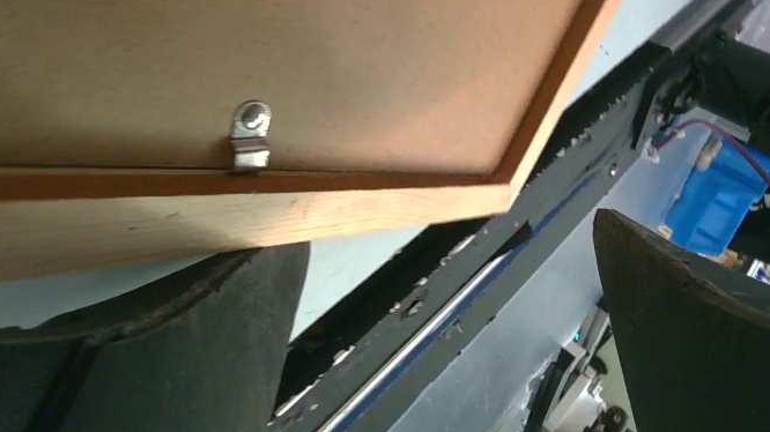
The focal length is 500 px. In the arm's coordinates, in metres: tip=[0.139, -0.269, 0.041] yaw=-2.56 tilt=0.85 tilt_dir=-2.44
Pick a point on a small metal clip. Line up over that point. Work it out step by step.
Small metal clip: pixel (252, 114)
Going straight down, the gripper lands at: (407, 188)
Error right in the picture: about -0.035 m
Error up in the picture: about 0.047 m
Picture right, in the arm's axes = (cos(yaw), sin(yaw)) = (cos(-2.56), sin(-2.56)) = (-0.836, -0.549)
Picture up, in the arm's axes = (-sin(yaw), cos(yaw)) = (0.549, -0.836)
Move = error right * picture right + error up * picture up = -0.035 * (-0.836, -0.549) + 0.047 * (0.549, -0.836) = (0.055, -0.020) m
Goal = tip + move = (0.139, -0.269) + (0.055, -0.020) = (0.194, -0.289) m
Distance to move = sqrt(0.055^2 + (-0.020)^2) = 0.059 m
Lined up before the move (within 0.02 m)? 0.059 >= 0.02, so no
